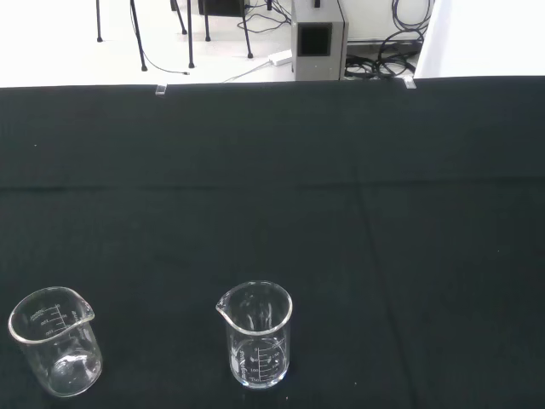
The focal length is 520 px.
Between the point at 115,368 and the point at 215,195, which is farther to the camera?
the point at 215,195

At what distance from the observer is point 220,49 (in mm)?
2977

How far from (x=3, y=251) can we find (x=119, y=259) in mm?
154

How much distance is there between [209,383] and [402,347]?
21.5cm

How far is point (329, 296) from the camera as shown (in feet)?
2.08

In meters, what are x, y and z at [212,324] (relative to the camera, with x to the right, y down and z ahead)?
(-0.072, 0.138, 0.603)

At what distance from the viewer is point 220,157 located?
855 mm

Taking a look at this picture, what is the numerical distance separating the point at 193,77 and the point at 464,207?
219.1 cm

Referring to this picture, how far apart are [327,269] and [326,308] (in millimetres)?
63

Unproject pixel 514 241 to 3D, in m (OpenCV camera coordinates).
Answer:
(0.323, 0.049, 0.708)

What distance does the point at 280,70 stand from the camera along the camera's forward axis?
280.2cm

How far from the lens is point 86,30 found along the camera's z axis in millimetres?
3162

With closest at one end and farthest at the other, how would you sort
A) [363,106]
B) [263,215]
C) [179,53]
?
[263,215]
[363,106]
[179,53]

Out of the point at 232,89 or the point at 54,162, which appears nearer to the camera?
the point at 54,162

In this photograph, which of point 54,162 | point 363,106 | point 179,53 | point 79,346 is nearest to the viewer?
point 79,346

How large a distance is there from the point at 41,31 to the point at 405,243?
3.09m

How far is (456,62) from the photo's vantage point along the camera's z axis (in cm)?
178.5

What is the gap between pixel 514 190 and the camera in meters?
0.79

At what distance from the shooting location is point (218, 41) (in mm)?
3066

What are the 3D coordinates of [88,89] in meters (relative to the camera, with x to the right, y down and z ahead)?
(-0.366, -0.229, 1.029)

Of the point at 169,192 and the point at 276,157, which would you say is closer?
the point at 169,192

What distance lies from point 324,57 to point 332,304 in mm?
1935

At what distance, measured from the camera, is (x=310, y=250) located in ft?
2.27
